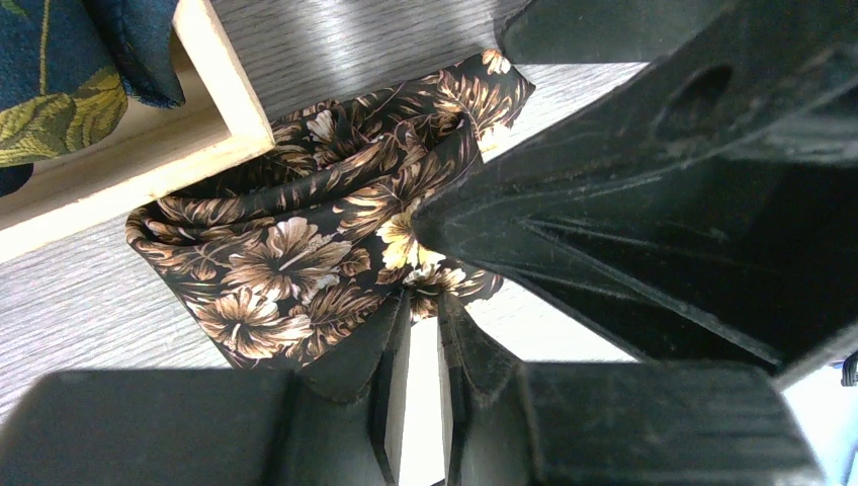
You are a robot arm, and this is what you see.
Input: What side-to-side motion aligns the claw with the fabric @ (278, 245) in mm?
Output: 33 mm to the left
